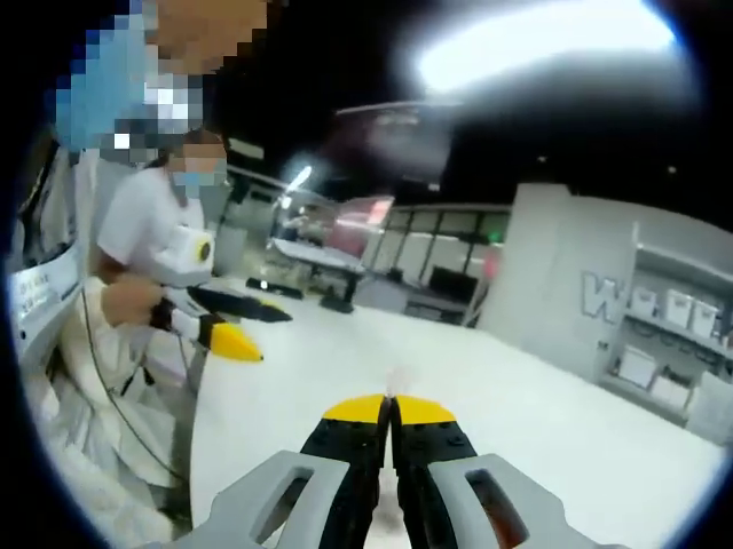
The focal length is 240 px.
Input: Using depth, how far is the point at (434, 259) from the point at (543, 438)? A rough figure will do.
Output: roughly 172 inches
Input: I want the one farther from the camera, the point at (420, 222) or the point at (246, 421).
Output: The more distant is the point at (420, 222).
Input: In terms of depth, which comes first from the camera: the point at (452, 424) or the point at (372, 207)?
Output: Looks like the point at (452, 424).
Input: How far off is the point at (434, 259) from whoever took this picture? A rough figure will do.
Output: Somewhere near 177 inches.
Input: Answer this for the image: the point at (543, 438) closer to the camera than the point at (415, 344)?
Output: Yep
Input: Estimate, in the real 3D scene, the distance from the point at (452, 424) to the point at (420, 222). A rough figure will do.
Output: About 202 inches.
